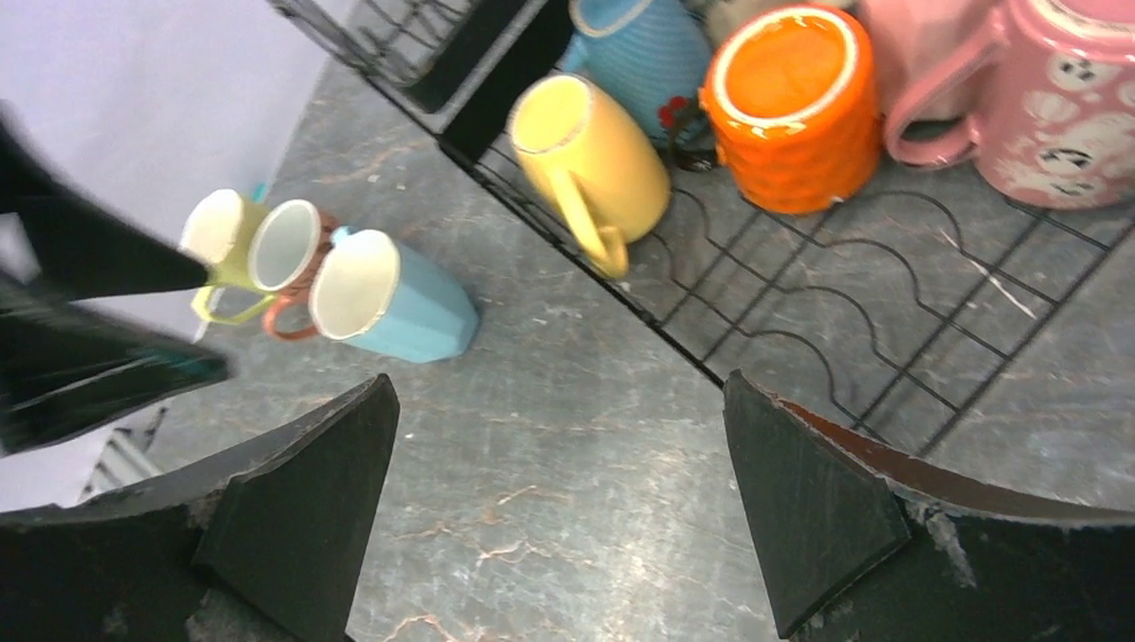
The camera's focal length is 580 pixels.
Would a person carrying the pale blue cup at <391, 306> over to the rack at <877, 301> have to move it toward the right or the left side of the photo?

right

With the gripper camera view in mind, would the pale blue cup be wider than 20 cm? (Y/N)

N

